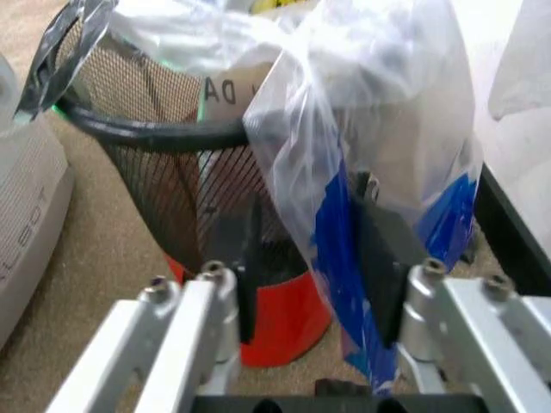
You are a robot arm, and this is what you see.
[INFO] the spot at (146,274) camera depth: 0.38 m.
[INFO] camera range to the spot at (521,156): 0.32 m.
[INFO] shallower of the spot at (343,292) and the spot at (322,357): The spot at (343,292).
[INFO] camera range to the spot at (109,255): 0.39 m.
